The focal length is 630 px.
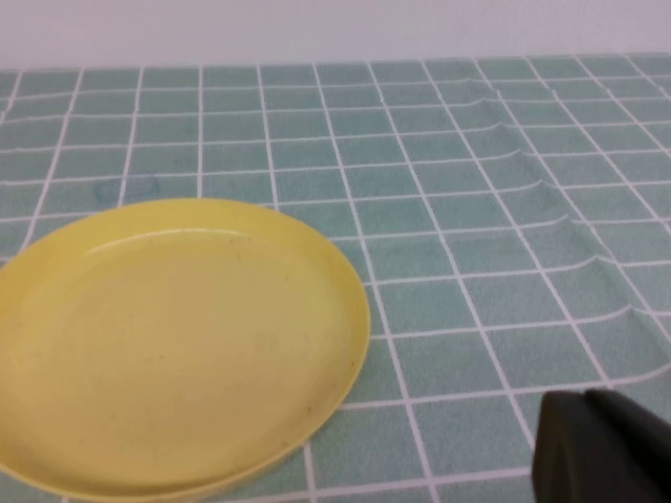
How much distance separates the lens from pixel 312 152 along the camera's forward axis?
0.424m

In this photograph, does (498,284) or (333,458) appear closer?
(333,458)

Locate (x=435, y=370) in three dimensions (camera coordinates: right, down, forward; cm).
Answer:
(5.0, 5.1, 29.2)

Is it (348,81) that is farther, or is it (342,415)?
(348,81)

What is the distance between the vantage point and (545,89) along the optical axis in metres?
0.506

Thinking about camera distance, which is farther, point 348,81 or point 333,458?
point 348,81

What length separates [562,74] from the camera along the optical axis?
1.728 feet

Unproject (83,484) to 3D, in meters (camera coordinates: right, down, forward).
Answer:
(-0.092, 0.085, 0.241)

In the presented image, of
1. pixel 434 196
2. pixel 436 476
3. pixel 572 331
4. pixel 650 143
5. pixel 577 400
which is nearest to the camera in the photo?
pixel 577 400

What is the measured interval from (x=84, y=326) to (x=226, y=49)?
282 millimetres

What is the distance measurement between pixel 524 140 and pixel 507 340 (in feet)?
0.635

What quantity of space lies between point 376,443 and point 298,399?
38mm

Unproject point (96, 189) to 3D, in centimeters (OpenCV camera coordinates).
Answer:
(-13.8, -4.2, 38.3)

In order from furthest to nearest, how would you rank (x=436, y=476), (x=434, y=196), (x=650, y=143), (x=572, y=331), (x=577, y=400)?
(x=650, y=143)
(x=434, y=196)
(x=572, y=331)
(x=436, y=476)
(x=577, y=400)

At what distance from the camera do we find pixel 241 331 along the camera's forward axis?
0.305 metres

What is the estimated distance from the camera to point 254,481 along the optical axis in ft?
0.811

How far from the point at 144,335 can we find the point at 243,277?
0.196 ft

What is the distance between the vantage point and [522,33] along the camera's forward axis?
0.530m

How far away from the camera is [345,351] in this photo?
0.291 m

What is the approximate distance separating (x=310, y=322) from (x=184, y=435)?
81mm

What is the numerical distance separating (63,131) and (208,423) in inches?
10.17

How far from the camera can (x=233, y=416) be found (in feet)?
0.883

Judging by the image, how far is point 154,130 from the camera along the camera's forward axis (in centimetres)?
43.5
